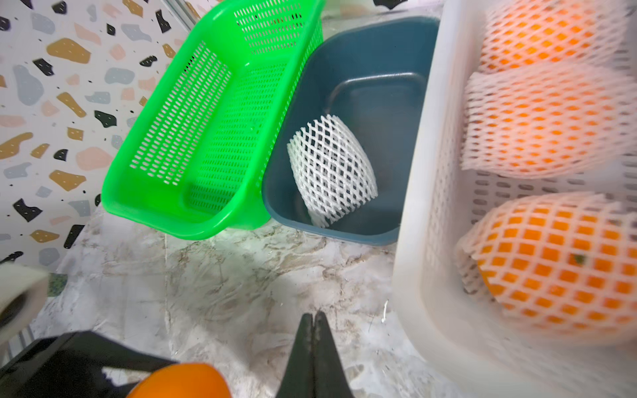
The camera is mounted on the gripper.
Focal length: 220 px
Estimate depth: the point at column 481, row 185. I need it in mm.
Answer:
210
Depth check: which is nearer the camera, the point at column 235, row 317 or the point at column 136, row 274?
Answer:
point at column 235, row 317
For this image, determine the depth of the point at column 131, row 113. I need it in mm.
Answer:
557
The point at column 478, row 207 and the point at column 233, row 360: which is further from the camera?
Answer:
point at column 233, row 360
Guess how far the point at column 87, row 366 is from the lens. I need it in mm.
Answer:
162
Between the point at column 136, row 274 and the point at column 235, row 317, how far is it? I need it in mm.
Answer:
215
